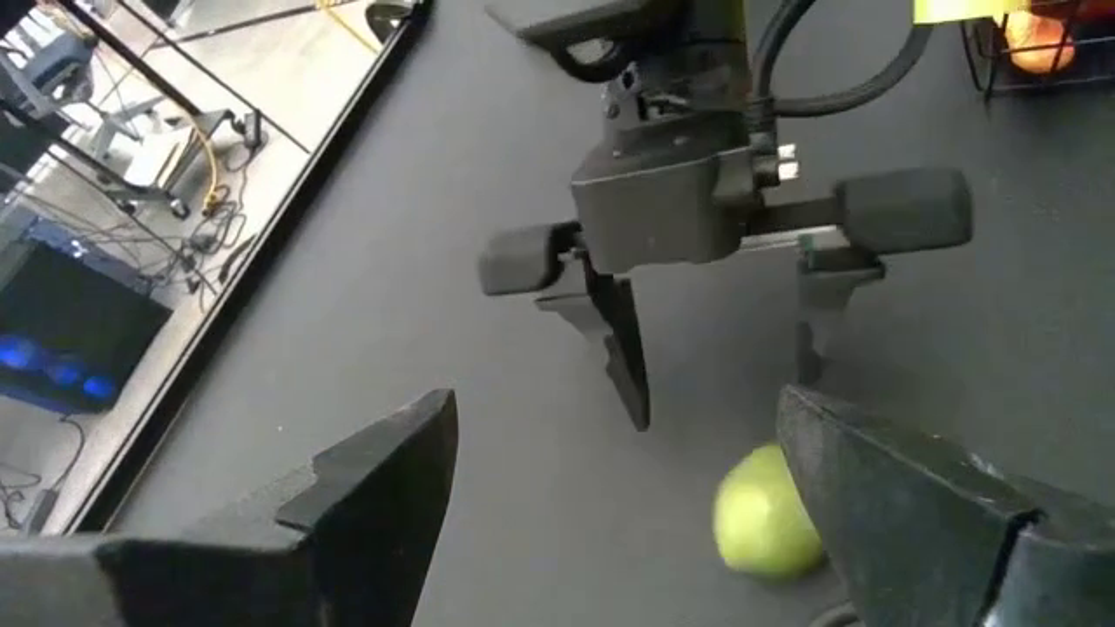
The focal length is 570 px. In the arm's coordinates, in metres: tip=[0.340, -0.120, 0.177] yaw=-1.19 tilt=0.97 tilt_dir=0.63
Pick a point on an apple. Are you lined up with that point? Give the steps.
Apple: pixel (769, 540)
Spot straight below the gripper: (720, 561)
Gap right in the image ≈ 0.021 m
Gap up in the image ≈ 0.004 m
Image right, in the arm's axes = (cos(yaw), sin(yaw)) = (cos(-1.19), sin(-1.19)) = (0.372, -0.928)
Image up, in the arm's axes = (-sin(yaw), cos(yaw)) = (0.928, 0.372)
Move = gap right × image right + gap up × image up = 0.021 × (0.372, -0.928) + 0.004 × (0.928, 0.372) = (0.012, -0.018) m
Goal = tip + move = (0.340, -0.120) + (0.012, -0.018) = (0.352, -0.138) m
Length of the move = √(0.012² + (-0.018)²) = 0.022 m
Lined up (within 0.02 m)? 0.022 ≥ 0.02, so no
